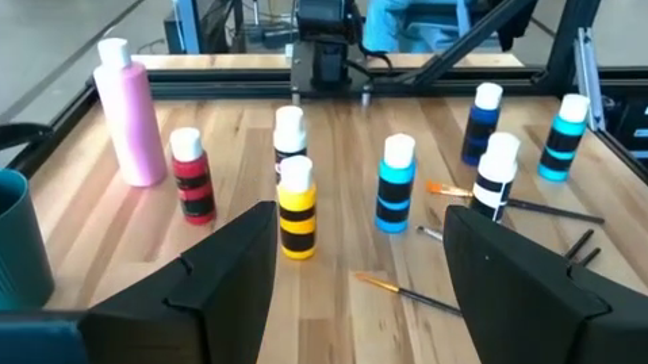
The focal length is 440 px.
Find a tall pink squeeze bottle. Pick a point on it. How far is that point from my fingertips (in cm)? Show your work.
Where the fingertips would meet: pixel (366, 231), depth ≈ 11.0 cm
Tall pink squeeze bottle: pixel (121, 75), depth ≈ 42.9 cm
Forward = object depth - fingertip depth = 42.9 - 11.0 = 31.9 cm
Right of the fingertips ≈ -21.2 cm
Down from the fingertips ≈ -9.8 cm
Distance = √(forward² + right² + down²) = √(31.9² + (-21.2)² + (-9.8)²) = 39.5 cm
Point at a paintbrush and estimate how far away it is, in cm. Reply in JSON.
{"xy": [364, 278], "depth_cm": 39.2}
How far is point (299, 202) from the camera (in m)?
0.373
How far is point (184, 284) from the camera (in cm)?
6.6
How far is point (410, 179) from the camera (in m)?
0.408
